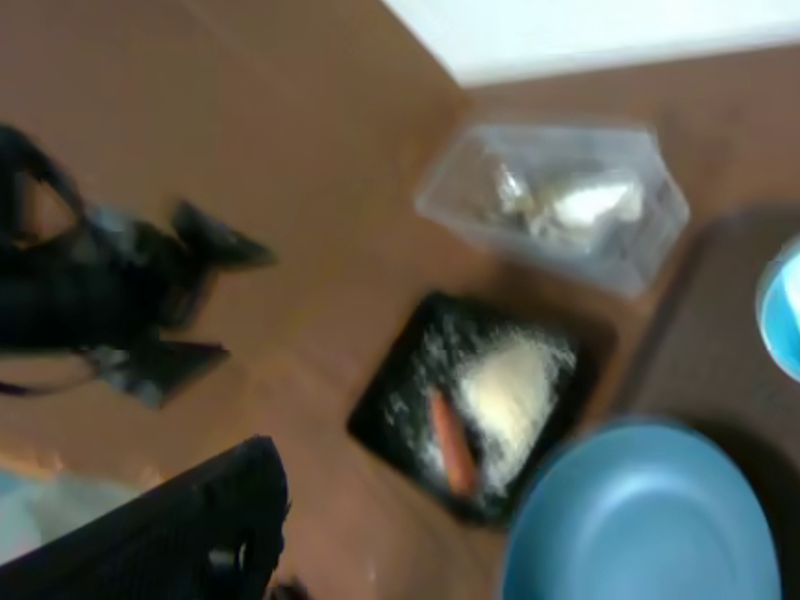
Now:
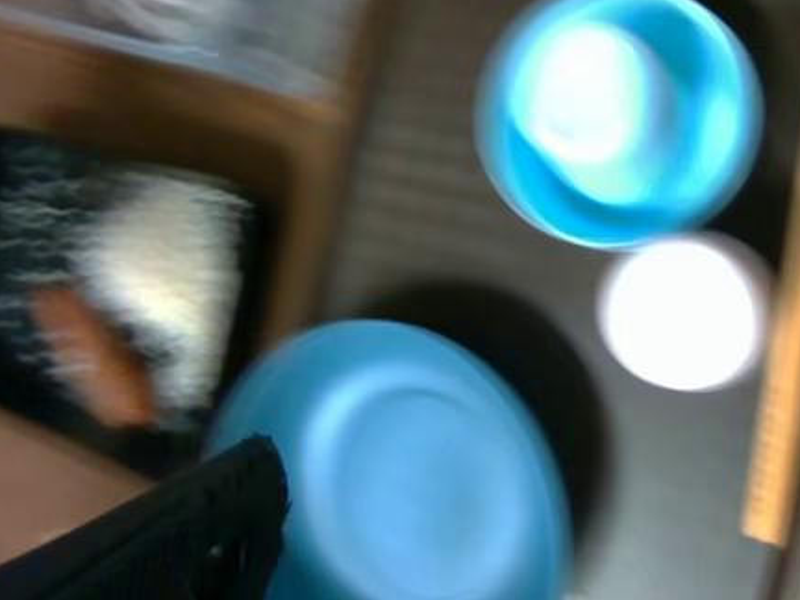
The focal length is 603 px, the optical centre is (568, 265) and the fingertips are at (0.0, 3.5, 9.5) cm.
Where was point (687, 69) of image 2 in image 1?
out of view
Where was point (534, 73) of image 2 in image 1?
[799, 267]
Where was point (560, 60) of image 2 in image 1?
out of view
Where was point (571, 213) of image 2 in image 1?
out of view
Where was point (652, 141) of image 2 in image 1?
out of view
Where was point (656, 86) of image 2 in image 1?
out of view
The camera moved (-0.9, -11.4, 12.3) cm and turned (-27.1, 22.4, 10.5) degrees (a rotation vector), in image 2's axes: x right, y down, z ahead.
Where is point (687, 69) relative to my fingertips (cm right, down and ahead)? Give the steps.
Match in image 1: out of view, so can't triangulate
Depth by eye: about 27.1 cm
Right of the camera = (x - centre x) * depth / focal length = (687 - 568) * 27.1 / 603 = 5.3 cm
Down from the camera = (y - centre y) * depth / focal length = (69 - 265) * 27.1 / 603 = -8.8 cm
From the fingertips = (right, down, depth) - fingertips = (5.3, -8.8, 27.1) - (0.0, 3.5, 9.5) = (5.3, -12.3, 17.6) cm
Is that point where the fingertips would close? no
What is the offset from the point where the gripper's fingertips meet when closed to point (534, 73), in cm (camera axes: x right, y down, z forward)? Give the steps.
Match in image 1: (799, 267)
Lens distortion: small
Without the rotation = (799, 267) rotated by (27.1, -22.4, -10.5) degrees = (531, -57)
Disparity in y = -57 - 73 = -130 px
Pixels from centre = -57 - 265 = -322 px
Depth = (focal length * move down - pixels from centre * move ahead) / disparity = (603 * (-11.4) - (-322) * 12.3) / (-130) = (-6874.2 - (-3960.6)) / (-130) = -2913.6 / (-130) = 22.4 cm
Right of the camera = (x - centre x) * depth / focal length = (534 - 568) * 22.4 / 603 = -1.3 cm
Down from the camera = (y - centre y) * depth / focal length = (73 - 265) * 22.4 / 603 = -7.1 cm
From the fingertips = (right, down, depth) - fingertips = (-1.3, -7.1, 22.4) - (0.0, 3.5, 9.5) = (-1.3, -10.6, 12.9) cm
Is that point where the fingertips would close? no
